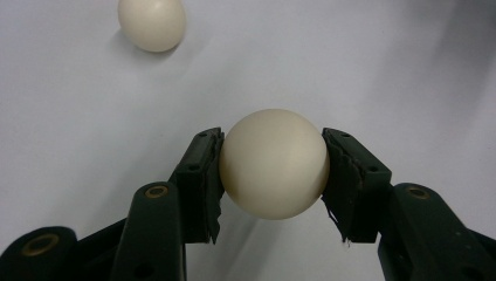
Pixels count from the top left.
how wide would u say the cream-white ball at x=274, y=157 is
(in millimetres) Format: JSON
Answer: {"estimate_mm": 34}
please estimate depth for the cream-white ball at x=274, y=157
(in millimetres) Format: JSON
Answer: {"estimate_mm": 71}
